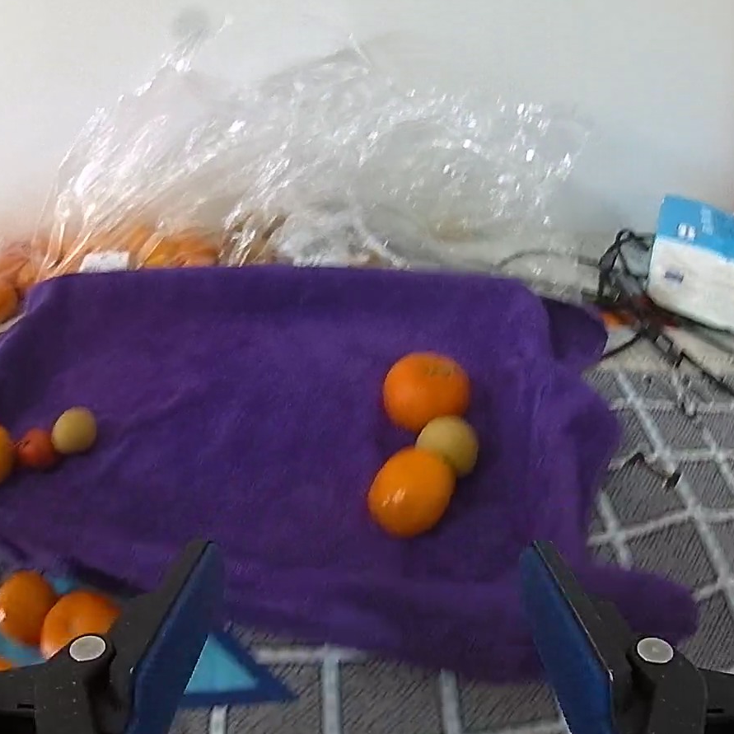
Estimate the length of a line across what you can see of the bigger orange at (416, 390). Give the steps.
True span ≈ 4.2 cm
Endpoints: (383, 404), (465, 372)
Span in pixels = √((465 - 383)² + (404 - 372)²) = 88 px
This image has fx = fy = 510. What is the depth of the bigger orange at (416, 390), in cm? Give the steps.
Depth = focal length · true span / span in pixels = 510 · 4.2 / 88 = 24.3 cm
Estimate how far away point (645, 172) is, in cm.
40.3
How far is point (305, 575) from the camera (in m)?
0.16
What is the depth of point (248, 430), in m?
0.25
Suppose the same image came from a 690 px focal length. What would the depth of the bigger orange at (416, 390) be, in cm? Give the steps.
Depth = focal length · true span / span in pixels = 690 · 4.2 / 88 = 32.9 cm
